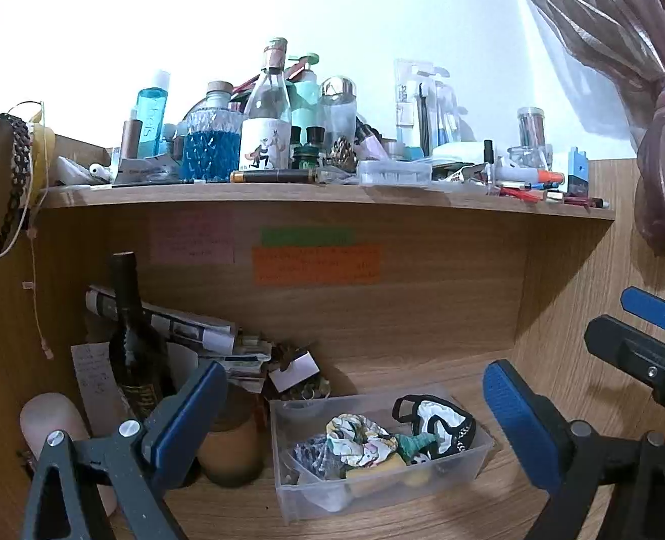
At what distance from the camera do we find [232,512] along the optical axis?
0.268 m

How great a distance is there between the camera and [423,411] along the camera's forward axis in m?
0.398

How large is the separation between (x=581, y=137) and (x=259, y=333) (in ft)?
2.268

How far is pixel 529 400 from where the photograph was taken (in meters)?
0.074

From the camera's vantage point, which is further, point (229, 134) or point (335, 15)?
point (335, 15)

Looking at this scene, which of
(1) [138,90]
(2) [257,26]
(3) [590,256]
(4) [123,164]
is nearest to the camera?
(4) [123,164]

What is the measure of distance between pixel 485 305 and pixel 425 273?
0.506 feet

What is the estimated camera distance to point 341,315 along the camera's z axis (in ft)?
1.693

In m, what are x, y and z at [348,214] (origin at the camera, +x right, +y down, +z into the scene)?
(0.025, -0.087, 0.485)

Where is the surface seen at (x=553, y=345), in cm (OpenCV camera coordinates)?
(40.8, 13.9, 45.6)

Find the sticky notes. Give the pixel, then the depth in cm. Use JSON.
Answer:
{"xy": [316, 264], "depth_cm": 49.4}

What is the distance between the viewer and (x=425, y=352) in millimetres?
554

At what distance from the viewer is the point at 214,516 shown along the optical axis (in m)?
0.256

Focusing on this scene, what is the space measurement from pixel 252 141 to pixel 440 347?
0.484m

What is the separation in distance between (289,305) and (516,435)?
17.52 inches

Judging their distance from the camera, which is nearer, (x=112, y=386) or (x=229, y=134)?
(x=229, y=134)

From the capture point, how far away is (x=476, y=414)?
452mm

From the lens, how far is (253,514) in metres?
0.269
